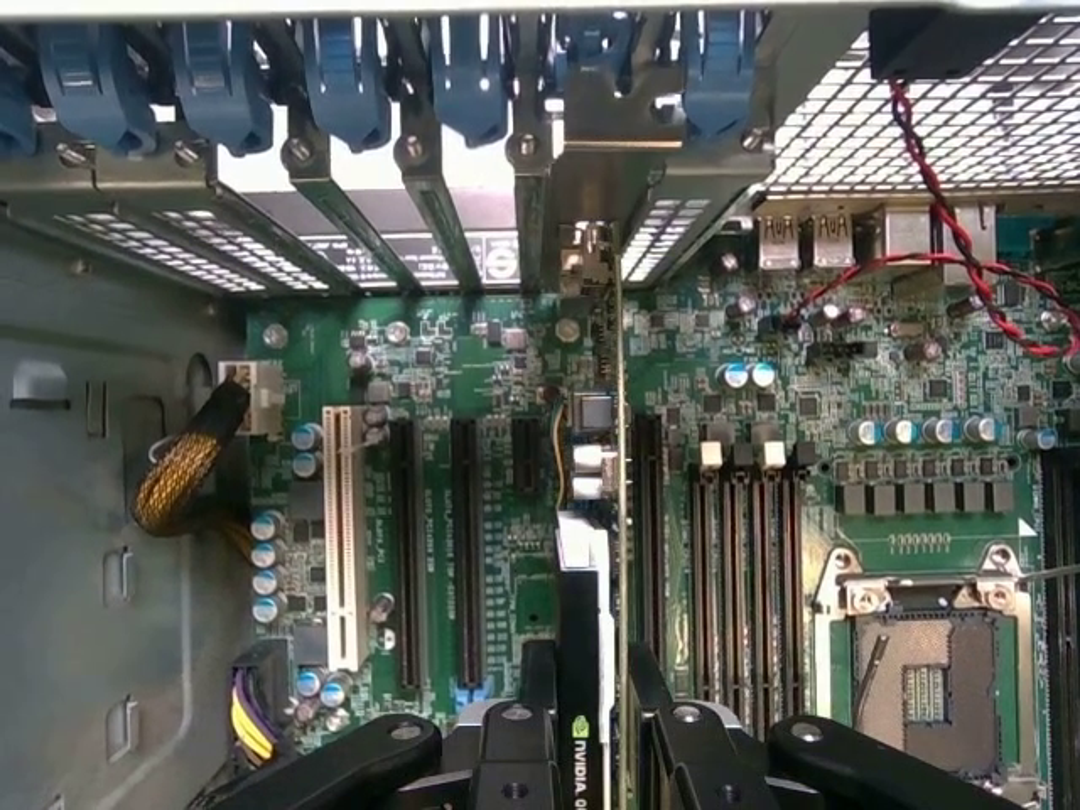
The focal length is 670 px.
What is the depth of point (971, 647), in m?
0.23
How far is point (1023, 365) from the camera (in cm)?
23.1
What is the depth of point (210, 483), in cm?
20.9
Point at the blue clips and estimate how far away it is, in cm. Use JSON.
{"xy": [348, 76], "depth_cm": 10.5}
